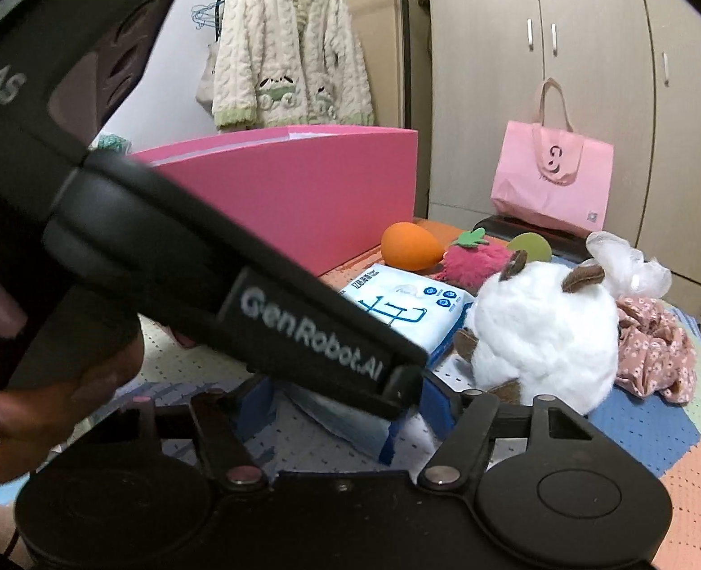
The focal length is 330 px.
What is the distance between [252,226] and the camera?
0.630 ft

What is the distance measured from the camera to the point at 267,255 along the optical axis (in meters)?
0.062

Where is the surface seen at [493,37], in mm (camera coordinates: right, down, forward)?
(424, -736, 711)

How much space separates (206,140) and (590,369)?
40.0 centimetres

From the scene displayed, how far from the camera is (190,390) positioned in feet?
0.519

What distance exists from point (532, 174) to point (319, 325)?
882 mm

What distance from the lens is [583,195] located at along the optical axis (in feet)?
2.188

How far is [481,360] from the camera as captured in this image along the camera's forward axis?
0.458 feet

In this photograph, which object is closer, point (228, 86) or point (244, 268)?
point (244, 268)

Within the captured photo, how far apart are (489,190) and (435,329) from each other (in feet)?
3.054

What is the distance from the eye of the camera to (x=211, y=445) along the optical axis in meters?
0.062

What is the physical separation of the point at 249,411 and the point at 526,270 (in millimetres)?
128

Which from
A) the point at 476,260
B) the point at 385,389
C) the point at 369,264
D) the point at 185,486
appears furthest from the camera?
the point at 369,264

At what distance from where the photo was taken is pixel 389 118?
112.7cm

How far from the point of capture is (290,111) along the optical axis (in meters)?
0.901

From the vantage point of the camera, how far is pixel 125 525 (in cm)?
3.3

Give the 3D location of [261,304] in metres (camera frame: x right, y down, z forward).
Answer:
(-0.017, 0.004, 0.063)

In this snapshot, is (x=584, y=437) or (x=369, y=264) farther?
(x=369, y=264)

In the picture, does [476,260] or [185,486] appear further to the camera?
[476,260]

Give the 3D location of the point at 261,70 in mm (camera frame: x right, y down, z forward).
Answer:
(-257, -639, 813)

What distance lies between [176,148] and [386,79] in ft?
3.334

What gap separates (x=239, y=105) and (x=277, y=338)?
939 millimetres

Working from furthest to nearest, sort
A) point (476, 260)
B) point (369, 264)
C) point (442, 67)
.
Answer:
point (442, 67) → point (369, 264) → point (476, 260)
